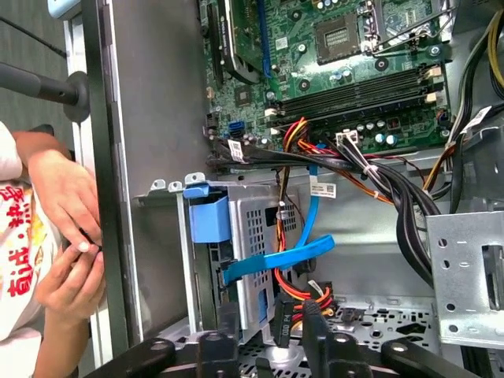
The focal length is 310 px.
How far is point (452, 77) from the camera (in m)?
0.27
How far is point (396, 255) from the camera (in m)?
0.30
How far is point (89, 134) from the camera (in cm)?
50.7
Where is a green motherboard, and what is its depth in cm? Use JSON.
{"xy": [335, 63], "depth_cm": 30.6}
